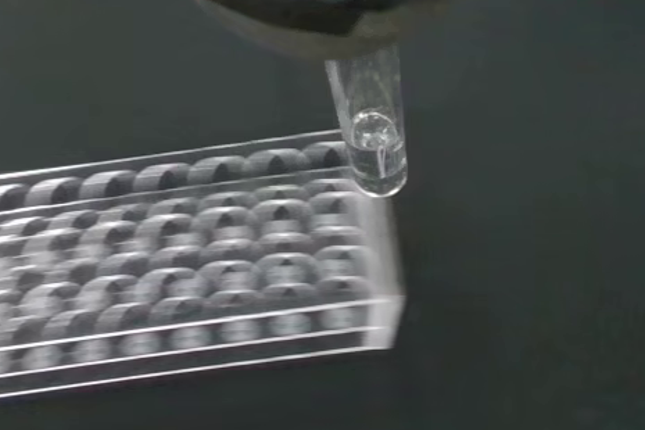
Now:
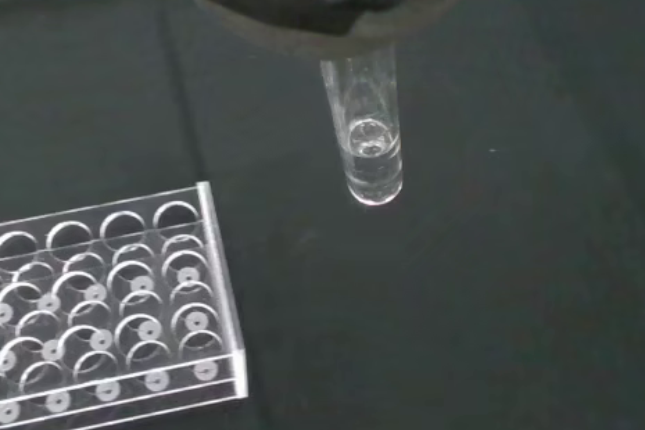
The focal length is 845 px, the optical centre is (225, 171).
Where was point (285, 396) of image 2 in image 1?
[425, 348]
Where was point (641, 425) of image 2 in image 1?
out of view
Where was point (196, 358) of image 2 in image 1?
[332, 304]
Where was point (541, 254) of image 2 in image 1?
out of view
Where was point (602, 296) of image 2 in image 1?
out of view
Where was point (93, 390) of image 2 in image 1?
[226, 328]
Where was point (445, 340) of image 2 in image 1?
[603, 303]
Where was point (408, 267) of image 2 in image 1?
[563, 224]
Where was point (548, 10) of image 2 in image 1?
out of view
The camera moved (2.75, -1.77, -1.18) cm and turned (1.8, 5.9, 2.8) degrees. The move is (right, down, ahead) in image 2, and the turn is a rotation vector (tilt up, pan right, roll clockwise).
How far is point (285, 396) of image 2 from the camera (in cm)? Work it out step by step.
Match in image 1: (425, 348)
Lens distortion: small
Corrected for the turn = (425, 348) rotated by (-1.8, -5.9, -2.8) degrees = (345, 364)
Disparity in x = 345 − 285 = 60 px
Pixels from centre = 345 − 225 = 120 px
Depth = (focal length × move right − pixels from centre × move ahead) / disparity = (845 × 2.75 − 120 × (-1.18)) / 60 = (2323.75 − (-141.6)) / 60 = 2465.35 / 60 = 41.1 cm
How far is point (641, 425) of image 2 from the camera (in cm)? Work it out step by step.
Match in image 1: out of view, so can't triangulate
Depth by eye ≈ 39.9 cm
